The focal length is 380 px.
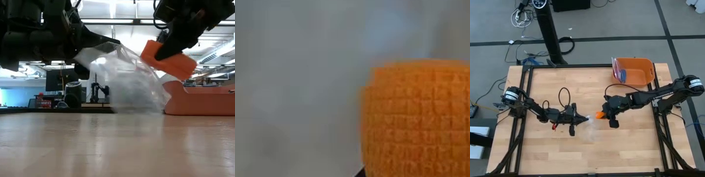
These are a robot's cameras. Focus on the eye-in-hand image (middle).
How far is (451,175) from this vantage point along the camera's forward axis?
73 mm

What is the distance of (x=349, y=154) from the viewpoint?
0.791 ft

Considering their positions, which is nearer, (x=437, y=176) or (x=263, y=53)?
(x=437, y=176)

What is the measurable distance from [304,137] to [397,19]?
111 mm

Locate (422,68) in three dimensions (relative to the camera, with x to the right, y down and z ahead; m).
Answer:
(0.015, -0.004, 0.080)

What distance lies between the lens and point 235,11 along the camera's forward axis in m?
0.319

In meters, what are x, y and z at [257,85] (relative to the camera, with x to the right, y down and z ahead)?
(-0.066, -0.002, 0.279)

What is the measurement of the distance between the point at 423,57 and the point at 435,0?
0.052 m

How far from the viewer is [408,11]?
0.949ft

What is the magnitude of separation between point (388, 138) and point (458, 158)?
15mm

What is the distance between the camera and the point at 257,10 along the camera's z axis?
316mm

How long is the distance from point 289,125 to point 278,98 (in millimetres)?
23

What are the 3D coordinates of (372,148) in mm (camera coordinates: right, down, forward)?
(5, 13, 83)

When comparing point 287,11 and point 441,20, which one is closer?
point 441,20

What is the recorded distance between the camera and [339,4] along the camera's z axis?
0.304m

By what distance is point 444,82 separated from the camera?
0.251 feet

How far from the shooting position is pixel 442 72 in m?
0.078

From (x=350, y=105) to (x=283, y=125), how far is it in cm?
4.7

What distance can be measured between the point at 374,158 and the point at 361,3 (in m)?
0.234

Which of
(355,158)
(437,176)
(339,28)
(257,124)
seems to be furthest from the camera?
(339,28)

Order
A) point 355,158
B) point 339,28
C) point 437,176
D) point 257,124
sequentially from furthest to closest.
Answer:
point 339,28, point 257,124, point 355,158, point 437,176

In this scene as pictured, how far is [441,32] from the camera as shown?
0.274 metres

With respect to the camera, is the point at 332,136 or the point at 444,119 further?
the point at 332,136
